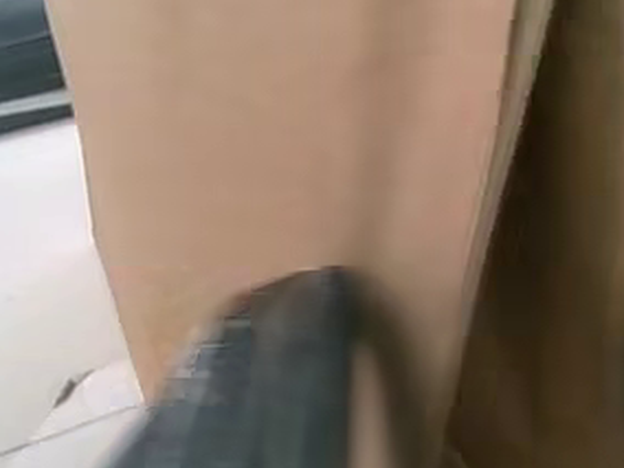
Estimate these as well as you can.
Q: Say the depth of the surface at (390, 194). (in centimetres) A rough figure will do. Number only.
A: 9
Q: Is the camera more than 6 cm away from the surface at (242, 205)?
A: yes
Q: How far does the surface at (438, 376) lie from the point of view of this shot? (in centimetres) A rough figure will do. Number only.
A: 9
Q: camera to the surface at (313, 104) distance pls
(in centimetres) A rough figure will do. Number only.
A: 9
